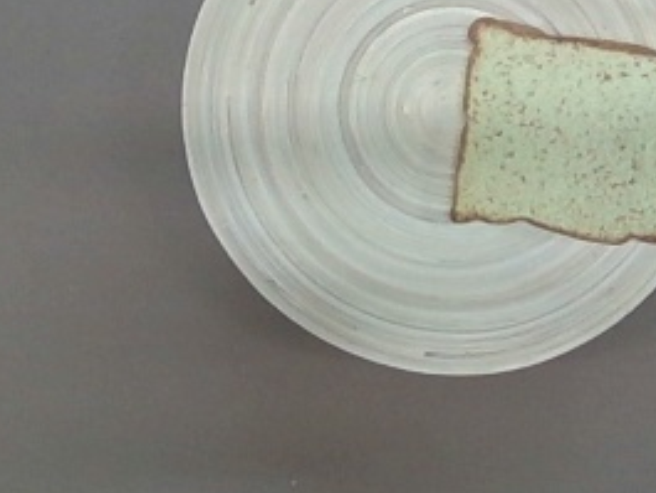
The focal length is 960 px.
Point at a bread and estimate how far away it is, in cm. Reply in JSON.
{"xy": [587, 137], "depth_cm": 52.1}
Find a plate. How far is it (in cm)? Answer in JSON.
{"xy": [332, 142], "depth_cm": 55.8}
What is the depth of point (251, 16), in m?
0.524
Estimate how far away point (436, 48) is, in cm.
54.5
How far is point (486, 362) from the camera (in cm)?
56.1
